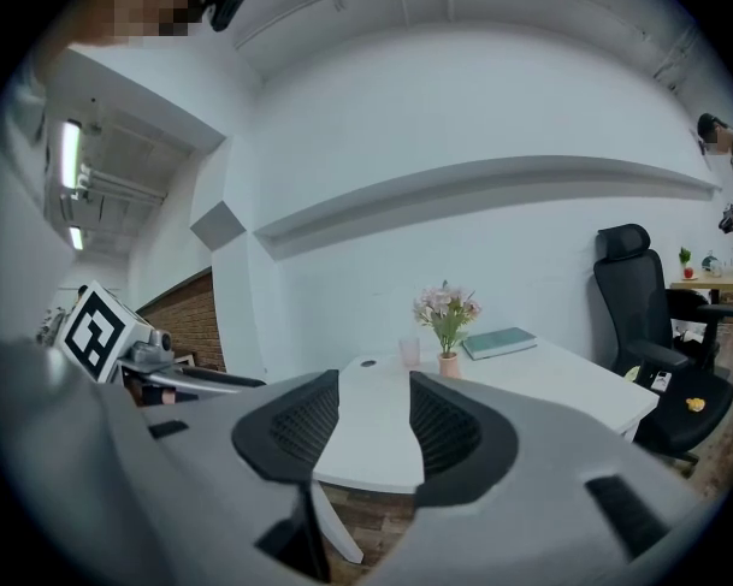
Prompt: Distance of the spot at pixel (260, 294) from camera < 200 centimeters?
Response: yes

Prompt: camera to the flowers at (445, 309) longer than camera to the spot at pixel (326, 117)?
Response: no

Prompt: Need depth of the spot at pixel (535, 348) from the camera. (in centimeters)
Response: ~47.7 centimeters

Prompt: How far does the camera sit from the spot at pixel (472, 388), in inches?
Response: ~3.1 inches

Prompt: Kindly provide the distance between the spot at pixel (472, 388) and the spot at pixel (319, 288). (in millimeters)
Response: ~912 millimeters

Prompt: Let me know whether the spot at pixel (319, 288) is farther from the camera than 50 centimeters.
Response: yes

